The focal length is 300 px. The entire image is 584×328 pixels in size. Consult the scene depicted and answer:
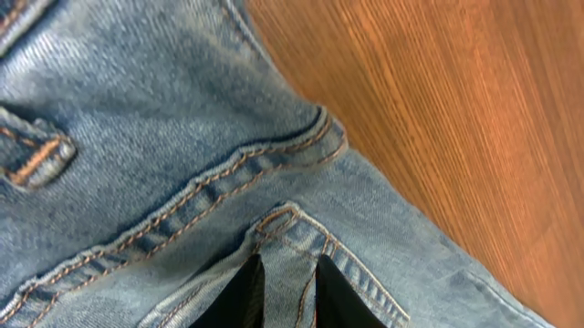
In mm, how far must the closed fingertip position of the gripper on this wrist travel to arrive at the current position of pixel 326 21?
110

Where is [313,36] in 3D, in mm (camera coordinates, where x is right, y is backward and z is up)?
(10, -135, 59)

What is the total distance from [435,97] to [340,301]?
14.4 centimetres

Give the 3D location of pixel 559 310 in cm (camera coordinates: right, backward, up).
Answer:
(24.9, -27.3, -13.5)

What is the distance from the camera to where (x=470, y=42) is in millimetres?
176

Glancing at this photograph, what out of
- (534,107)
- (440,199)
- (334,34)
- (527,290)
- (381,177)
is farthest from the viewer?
(527,290)

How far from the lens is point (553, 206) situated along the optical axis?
0.794 feet

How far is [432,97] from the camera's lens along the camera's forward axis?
0.558 feet

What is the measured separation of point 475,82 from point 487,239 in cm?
11.2

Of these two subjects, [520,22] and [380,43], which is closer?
[380,43]

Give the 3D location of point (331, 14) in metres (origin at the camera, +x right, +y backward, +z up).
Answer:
(0.018, -0.137, 0.070)

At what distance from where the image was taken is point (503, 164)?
206mm

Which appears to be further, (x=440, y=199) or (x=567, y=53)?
(x=567, y=53)

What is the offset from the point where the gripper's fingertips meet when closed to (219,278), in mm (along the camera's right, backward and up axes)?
(-31, -34, -16)

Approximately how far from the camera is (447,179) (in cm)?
18.5

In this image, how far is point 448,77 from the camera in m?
0.17

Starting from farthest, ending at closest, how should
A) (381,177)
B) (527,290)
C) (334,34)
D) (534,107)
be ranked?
(527,290), (534,107), (381,177), (334,34)

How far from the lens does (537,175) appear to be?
0.23 m

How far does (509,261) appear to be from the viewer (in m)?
0.23

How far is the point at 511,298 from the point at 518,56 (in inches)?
7.21

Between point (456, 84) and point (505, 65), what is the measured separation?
4.8cm

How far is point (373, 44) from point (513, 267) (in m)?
0.21

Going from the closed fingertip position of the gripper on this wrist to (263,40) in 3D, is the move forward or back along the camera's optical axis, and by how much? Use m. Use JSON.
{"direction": "forward", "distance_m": 0.031}

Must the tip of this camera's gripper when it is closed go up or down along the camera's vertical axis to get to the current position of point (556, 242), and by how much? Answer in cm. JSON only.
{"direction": "down", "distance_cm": 3.4}

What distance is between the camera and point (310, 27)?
0.440 ft

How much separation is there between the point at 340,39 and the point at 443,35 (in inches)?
2.74
